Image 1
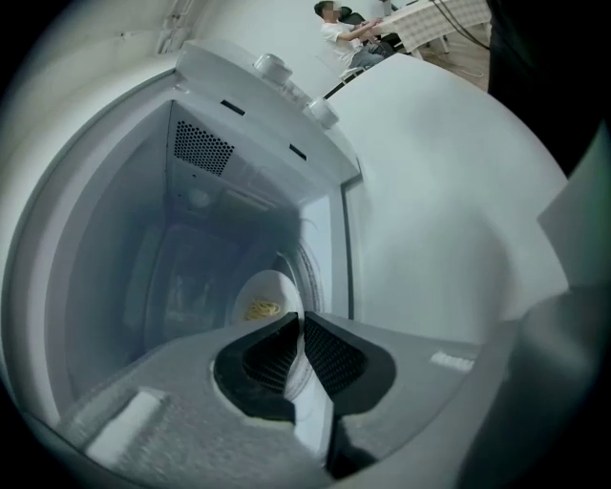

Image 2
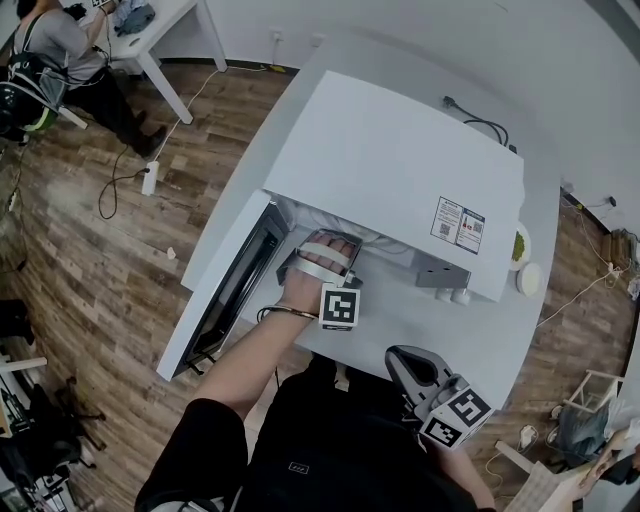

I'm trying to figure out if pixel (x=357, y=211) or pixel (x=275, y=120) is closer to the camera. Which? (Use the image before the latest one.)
Between pixel (x=357, y=211) and pixel (x=275, y=120), the one closer to the camera is pixel (x=275, y=120).

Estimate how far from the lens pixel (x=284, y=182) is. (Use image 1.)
The range from the camera to pixel (x=284, y=182) is 156 millimetres.

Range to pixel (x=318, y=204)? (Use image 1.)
From the lens, pixel (x=318, y=204) is about 174 millimetres away.

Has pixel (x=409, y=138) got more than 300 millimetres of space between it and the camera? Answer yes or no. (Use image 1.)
No.

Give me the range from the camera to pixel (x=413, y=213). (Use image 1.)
Pixel (x=413, y=213) lies at roughly 133 millimetres from the camera.

